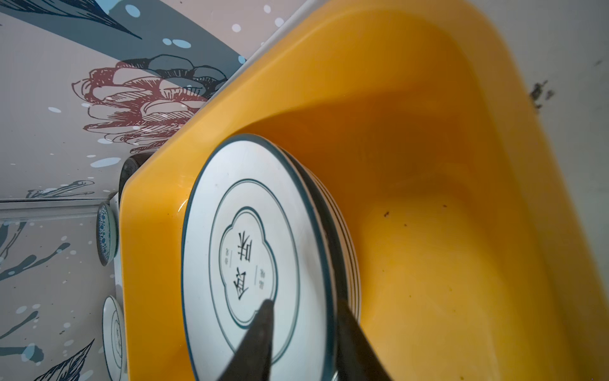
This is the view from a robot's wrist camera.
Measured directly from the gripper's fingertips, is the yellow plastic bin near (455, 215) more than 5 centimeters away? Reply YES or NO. YES
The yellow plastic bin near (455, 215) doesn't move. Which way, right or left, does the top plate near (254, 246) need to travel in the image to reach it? right
